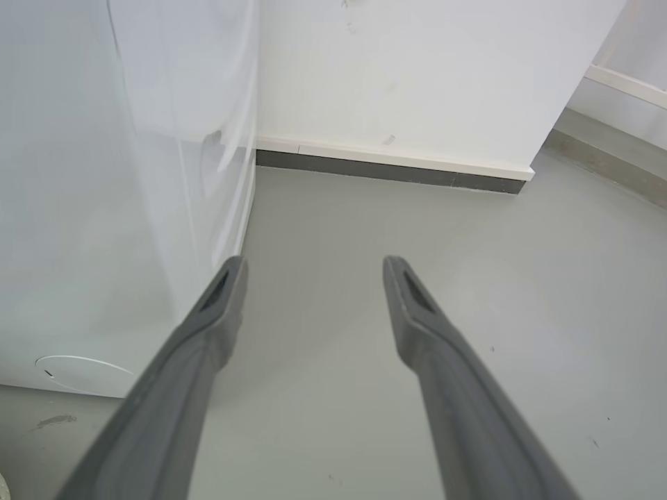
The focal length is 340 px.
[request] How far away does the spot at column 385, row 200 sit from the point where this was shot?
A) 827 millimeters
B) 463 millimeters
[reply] A
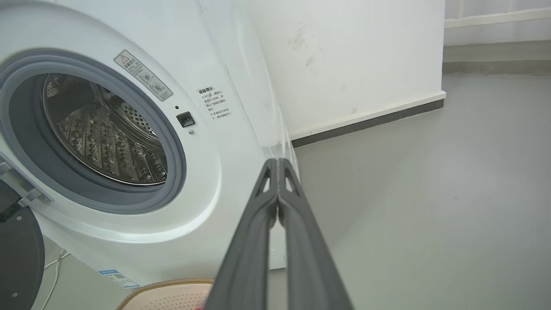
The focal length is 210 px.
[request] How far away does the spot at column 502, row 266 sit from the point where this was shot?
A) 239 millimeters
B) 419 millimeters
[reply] B
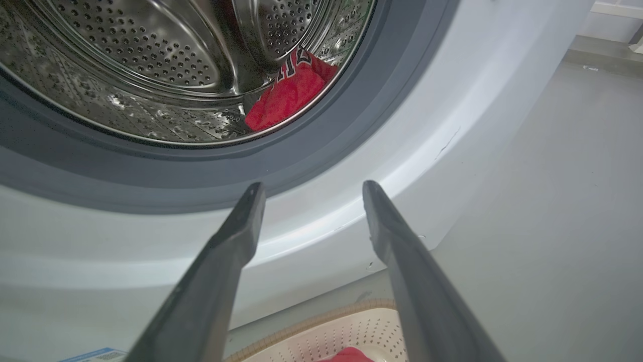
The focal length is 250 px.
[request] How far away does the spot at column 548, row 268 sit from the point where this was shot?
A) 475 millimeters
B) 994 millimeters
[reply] A
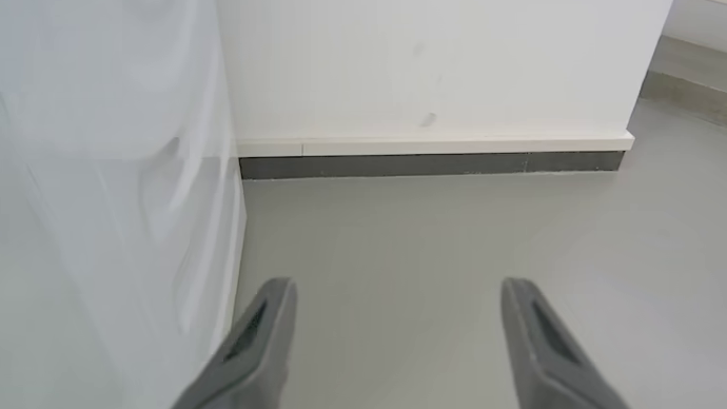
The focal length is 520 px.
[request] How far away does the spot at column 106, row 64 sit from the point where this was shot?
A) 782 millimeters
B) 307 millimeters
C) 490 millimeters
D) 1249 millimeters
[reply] B
